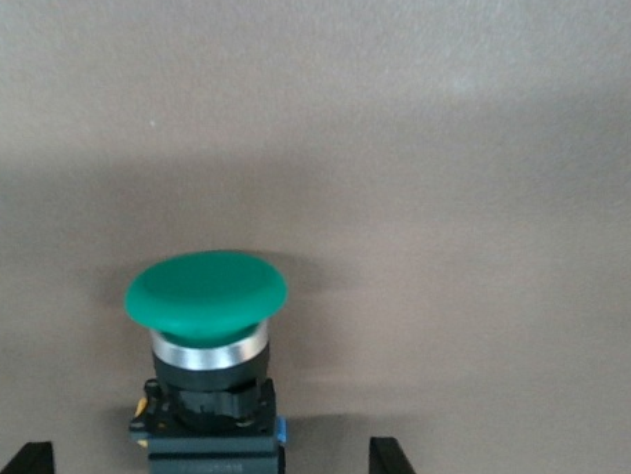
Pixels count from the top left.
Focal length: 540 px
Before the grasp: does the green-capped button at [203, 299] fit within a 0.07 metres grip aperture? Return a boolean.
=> True
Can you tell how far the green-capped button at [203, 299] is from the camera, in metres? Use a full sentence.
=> Seen from the camera, the green-capped button at [203, 299] lies at a depth of 0.124 metres.
